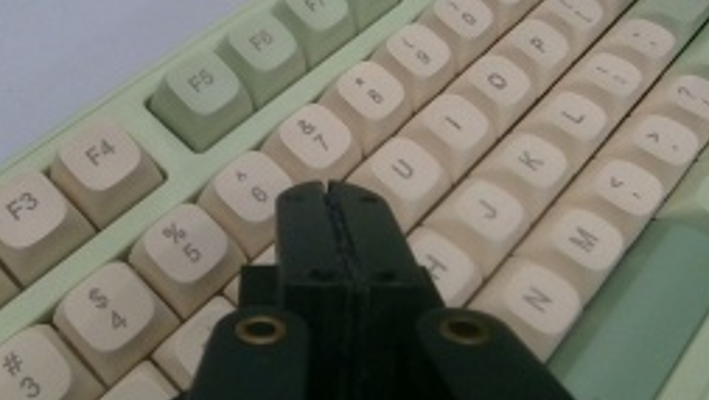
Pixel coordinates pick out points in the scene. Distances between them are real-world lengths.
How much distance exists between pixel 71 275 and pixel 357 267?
0.066 m

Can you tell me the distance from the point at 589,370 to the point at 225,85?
0.094m

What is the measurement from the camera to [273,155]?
0.132m

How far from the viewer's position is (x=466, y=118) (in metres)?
0.149

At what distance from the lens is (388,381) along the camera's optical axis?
0.254 feet

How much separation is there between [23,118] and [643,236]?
0.543 ft

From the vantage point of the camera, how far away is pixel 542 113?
6.13 inches

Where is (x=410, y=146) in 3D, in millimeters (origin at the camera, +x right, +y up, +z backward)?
(12, 12, -141)

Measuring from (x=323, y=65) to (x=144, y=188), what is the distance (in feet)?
0.183

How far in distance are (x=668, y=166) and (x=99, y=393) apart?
134mm

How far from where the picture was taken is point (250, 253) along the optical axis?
0.123 metres

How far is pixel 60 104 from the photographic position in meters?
0.171

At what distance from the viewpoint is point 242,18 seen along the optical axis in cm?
14.7

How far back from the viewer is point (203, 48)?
14.1 cm

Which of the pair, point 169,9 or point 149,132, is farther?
point 169,9

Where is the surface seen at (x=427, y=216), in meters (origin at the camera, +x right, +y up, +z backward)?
(0.016, -0.004, -0.139)

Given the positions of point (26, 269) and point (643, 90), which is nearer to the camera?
point (26, 269)

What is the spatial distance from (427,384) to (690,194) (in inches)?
4.33

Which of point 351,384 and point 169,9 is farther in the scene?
point 169,9

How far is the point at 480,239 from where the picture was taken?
13.3 cm

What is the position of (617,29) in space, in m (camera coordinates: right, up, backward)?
(0.070, 0.046, -0.177)

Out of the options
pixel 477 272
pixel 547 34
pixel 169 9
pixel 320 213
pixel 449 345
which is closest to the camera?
pixel 449 345

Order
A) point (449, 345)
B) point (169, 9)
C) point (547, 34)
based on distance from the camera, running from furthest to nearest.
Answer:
1. point (169, 9)
2. point (547, 34)
3. point (449, 345)
